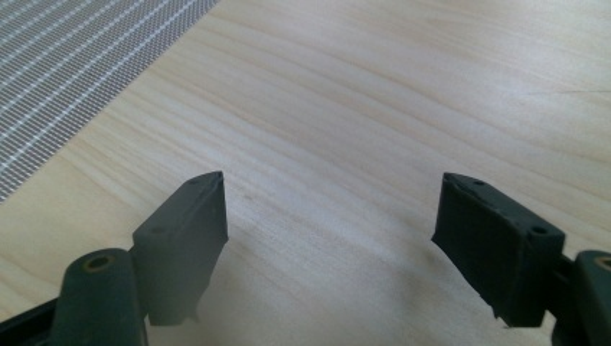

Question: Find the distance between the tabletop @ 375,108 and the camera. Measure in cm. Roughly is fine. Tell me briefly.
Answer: Maybe 14 centimeters.

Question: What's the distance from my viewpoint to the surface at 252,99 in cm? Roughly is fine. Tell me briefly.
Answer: The surface at 252,99 sits about 14 centimeters away.

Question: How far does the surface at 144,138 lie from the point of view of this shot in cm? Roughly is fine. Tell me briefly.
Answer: 13 centimeters, roughly.

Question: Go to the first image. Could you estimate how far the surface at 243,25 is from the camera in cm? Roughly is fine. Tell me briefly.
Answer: About 17 centimeters.

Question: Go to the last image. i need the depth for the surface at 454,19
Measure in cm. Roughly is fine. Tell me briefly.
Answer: It's 17 centimeters away.

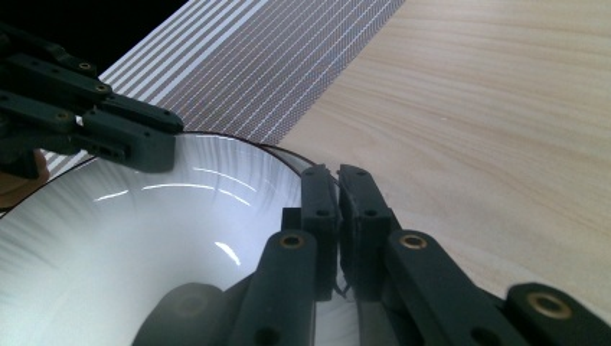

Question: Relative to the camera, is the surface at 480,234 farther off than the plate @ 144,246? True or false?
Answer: false

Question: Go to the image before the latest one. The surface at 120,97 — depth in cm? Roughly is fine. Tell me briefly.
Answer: 14 centimeters, roughly.

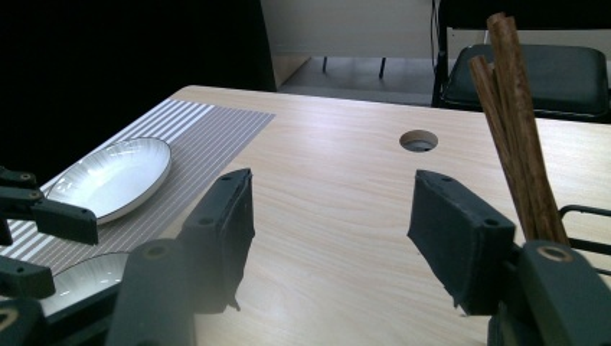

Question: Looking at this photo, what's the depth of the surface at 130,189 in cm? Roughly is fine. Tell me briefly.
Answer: Approximately 46 centimeters.

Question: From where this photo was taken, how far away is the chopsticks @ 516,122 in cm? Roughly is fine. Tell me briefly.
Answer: 13 centimeters, roughly.

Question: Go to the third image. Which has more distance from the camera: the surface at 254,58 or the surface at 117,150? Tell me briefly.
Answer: The surface at 254,58.

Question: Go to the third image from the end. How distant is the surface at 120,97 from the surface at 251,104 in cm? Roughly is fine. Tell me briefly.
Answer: Close to 6 centimeters.

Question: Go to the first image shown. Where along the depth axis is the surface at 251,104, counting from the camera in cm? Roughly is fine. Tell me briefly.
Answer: 14 centimeters, roughly.

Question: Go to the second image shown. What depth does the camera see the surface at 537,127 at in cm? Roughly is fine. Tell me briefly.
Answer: That's 15 centimeters.

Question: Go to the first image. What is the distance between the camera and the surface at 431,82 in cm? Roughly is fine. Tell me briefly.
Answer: About 15 centimeters.

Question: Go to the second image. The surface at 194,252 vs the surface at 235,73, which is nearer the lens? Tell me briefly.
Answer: That would be the surface at 194,252.

